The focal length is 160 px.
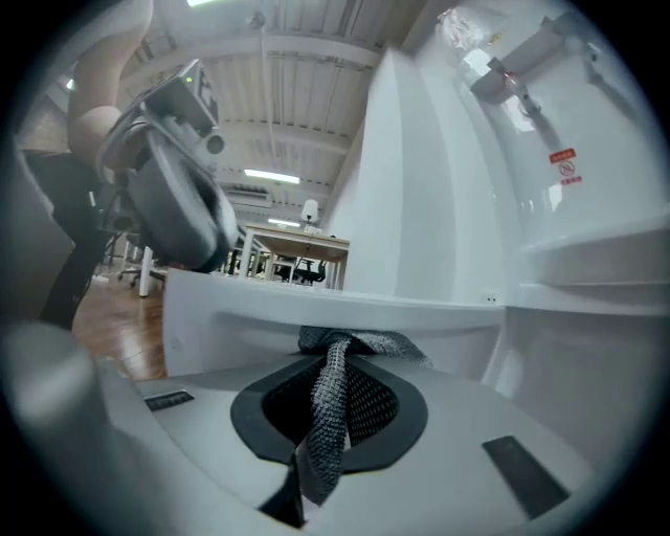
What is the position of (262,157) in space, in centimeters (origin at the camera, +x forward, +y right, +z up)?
(296.3, -163.6, 241.5)

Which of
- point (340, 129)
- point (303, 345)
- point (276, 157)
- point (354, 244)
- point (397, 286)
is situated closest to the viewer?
point (303, 345)

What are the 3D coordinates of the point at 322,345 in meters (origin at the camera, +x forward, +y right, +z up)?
(0.099, -0.008, -0.055)

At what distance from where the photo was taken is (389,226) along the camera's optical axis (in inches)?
19.34

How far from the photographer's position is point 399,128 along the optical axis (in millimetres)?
486

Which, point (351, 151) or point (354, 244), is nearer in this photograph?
point (354, 244)

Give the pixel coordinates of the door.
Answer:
(315, 325)

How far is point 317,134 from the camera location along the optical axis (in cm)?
241.6

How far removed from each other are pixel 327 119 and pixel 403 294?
3132 mm

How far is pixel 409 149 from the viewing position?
1.532 ft

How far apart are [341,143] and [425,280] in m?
3.080

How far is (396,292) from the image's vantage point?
409mm

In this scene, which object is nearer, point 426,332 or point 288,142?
point 426,332

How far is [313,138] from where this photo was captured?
240.5 centimetres

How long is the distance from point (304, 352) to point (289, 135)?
3.369 meters

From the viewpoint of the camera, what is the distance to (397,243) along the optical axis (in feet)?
1.430

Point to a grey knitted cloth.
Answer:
(332, 402)

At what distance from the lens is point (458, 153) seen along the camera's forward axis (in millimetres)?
458

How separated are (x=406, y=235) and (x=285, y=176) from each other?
3.482m
